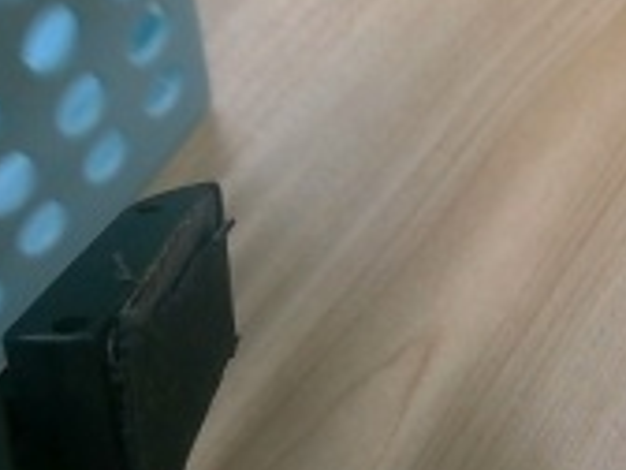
Seen from the camera, pixel (x=583, y=371) lies at a depth of 14 cm.
Seen from the camera, pixel (x=27, y=177) lies at a depth of 12 cm.
Seen from the camera, pixel (x=188, y=35) lies at a depth of 14 cm.
Seen from the camera, pixel (x=150, y=136) lies at a depth of 15 cm.
Seen from the camera, pixel (x=266, y=393) lies at a depth of 14 cm.
